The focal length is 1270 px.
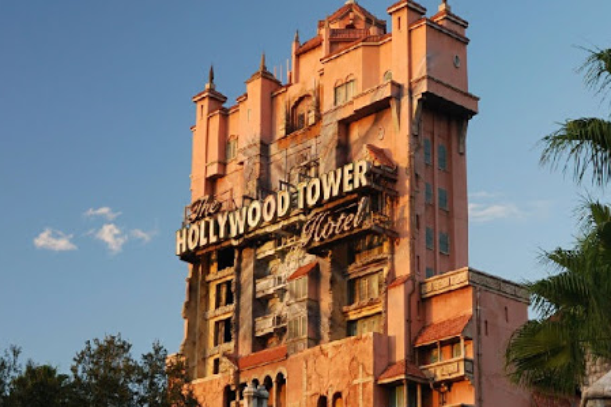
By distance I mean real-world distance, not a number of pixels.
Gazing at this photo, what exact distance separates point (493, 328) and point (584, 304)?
3571 cm

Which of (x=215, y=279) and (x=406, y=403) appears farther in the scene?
(x=215, y=279)

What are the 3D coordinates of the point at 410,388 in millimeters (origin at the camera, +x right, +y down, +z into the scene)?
(5016, 8859, 60879)

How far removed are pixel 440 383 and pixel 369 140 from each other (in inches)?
555

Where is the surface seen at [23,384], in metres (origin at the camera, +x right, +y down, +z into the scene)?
(-7.70, 4.95, 34.89)

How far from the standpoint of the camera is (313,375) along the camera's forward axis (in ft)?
210

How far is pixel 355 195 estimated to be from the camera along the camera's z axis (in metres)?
65.2

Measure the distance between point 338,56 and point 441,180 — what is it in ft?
32.1

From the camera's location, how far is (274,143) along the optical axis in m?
74.3

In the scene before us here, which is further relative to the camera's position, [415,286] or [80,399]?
[415,286]

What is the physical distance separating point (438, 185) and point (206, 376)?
57.8 ft

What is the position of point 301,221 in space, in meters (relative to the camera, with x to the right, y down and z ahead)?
(-0.22, 0.95, 68.56)

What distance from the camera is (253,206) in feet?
234

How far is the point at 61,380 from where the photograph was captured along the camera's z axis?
35.3m

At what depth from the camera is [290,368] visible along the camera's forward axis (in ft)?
215

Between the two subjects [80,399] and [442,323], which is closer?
[80,399]

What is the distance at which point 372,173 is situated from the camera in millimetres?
64043

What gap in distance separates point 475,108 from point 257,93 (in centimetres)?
1443

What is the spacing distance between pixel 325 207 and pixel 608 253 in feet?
140

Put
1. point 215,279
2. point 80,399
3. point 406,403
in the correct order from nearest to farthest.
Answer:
point 80,399 → point 406,403 → point 215,279

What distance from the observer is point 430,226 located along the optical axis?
65.5 metres

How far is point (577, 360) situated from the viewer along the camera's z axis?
84.9 feet

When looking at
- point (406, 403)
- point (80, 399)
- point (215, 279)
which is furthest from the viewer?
point (215, 279)
